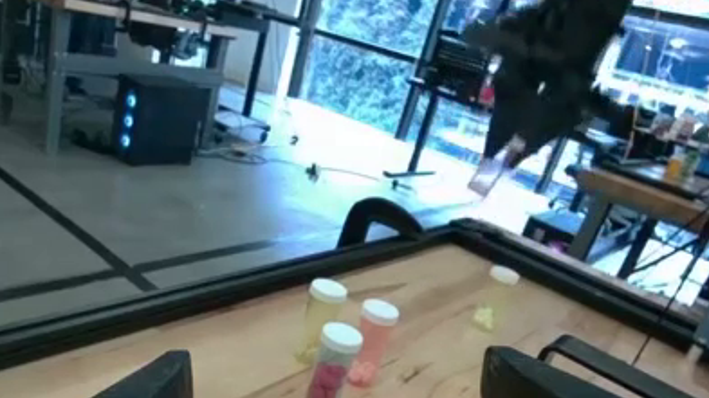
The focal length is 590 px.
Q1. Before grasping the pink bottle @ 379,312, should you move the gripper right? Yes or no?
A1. Yes

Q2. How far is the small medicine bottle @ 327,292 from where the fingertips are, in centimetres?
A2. ~31.2 cm

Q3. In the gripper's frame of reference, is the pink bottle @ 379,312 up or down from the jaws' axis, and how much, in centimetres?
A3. Down by 11.1 cm

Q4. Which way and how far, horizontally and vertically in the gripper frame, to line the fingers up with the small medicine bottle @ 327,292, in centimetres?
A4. Right by 2.1 cm and down by 10.2 cm

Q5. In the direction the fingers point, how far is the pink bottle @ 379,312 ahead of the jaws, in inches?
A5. ~11.0 in

